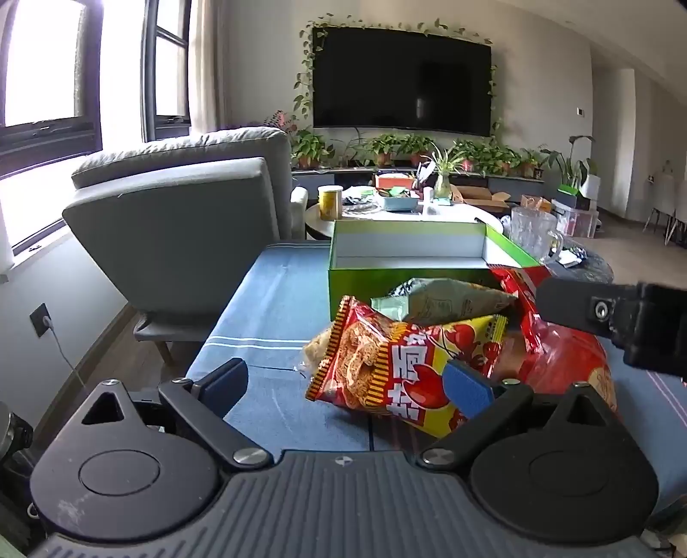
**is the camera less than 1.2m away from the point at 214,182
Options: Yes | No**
Yes

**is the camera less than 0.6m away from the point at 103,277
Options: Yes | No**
No

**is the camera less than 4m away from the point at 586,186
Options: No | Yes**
Yes

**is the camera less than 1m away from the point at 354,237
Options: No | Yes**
Yes

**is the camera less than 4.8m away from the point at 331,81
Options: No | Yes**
Yes

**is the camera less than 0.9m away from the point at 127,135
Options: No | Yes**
No

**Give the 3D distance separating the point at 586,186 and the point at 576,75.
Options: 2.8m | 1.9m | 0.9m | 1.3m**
1.3m

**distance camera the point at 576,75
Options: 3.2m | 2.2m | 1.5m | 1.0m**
2.2m

